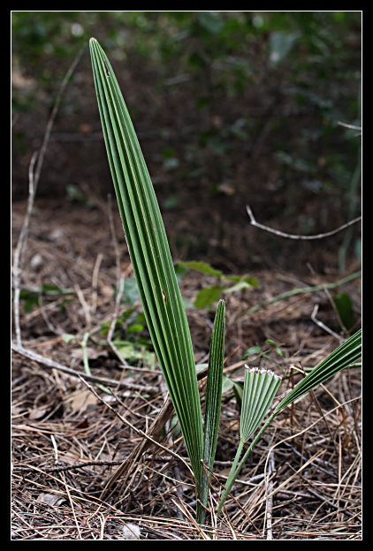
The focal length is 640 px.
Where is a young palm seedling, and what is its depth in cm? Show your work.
Pixel: (174, 310)
Opposite edges: (89, 41), (245, 458)
Size in the image = √((245 - 89)² + (458 - 41)²) = 445 px
Actual size ≈ 38.7 cm
Depth = focal length × actual size / size in the image = 640 × 38.7 / 445 = 55.7 cm
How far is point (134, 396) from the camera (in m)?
0.756
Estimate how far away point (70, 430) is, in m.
0.726
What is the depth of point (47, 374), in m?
0.815
